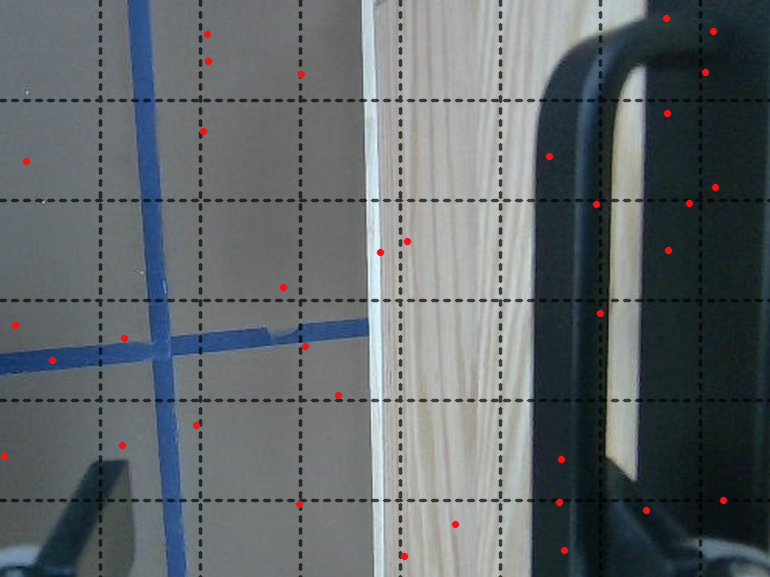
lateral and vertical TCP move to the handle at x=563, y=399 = 3.6 cm to the right and 2.8 cm up
